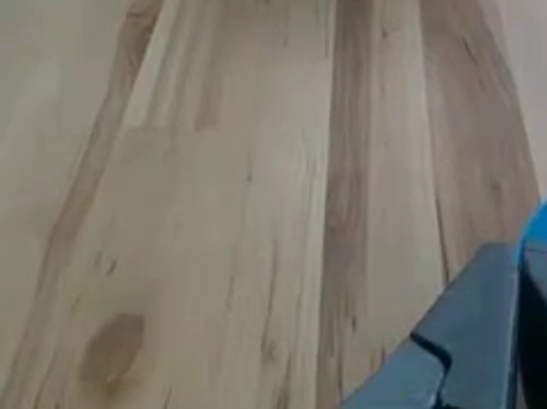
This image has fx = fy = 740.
Of the spot at (x=17, y=49) and the spot at (x=545, y=131), the one in front from the camera's view is the spot at (x=545, y=131).
The actual distance between the spot at (x=17, y=49) and the spot at (x=207, y=113) is close to 4.0 in.
The range from the camera to the spot at (x=207, y=113) is 13.7 in.
Of the spot at (x=243, y=179) and the spot at (x=8, y=396), the lower depth value goes to the spot at (x=8, y=396).
Relative to the camera, the spot at (x=37, y=211) sits at a depth of 12.3 in.
The distance from the camera to the spot at (x=168, y=94) is 14.1 in.
The Euclidean distance from the spot at (x=243, y=179) to the spot at (x=545, y=131) measures 5.3 in.
